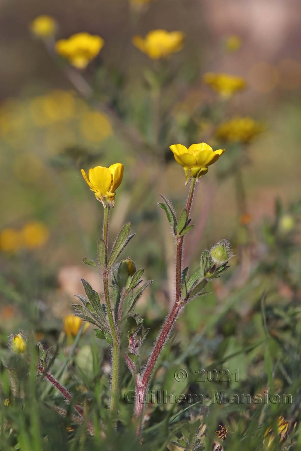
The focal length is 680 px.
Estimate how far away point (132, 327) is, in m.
0.265
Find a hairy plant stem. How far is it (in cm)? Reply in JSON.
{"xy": [165, 327], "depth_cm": 26.7}
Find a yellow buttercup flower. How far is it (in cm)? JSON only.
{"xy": [195, 158], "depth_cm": 26.1}
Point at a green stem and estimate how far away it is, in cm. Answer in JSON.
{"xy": [111, 319], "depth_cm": 26.2}
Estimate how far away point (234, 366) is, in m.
0.341
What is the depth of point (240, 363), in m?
0.342
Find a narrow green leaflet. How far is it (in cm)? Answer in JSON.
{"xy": [120, 244], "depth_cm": 26.2}
